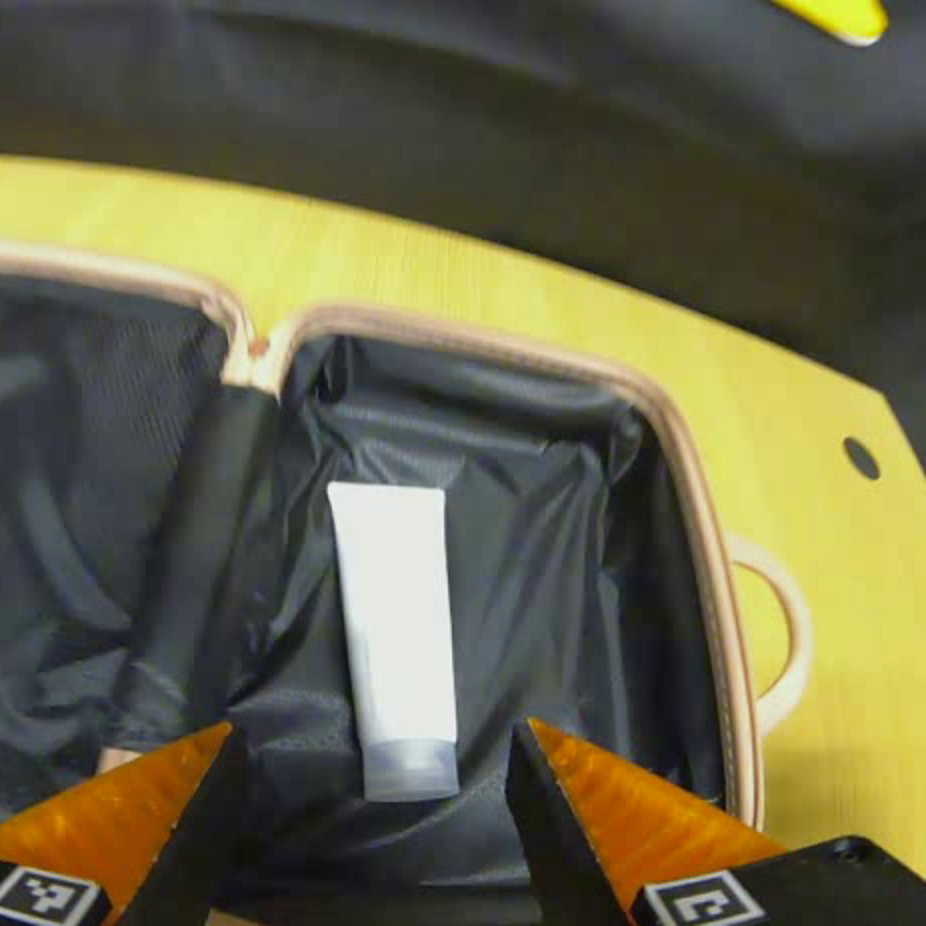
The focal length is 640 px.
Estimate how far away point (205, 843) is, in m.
0.102
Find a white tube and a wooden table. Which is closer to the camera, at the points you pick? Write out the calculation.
White tube: pixel (395, 635), depth ~ 25.4 cm
Wooden table: pixel (883, 685), depth ~ 34.5 cm
Depths: 25.4 < 34.5
Answer: white tube
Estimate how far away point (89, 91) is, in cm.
37.3
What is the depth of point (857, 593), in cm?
39.7
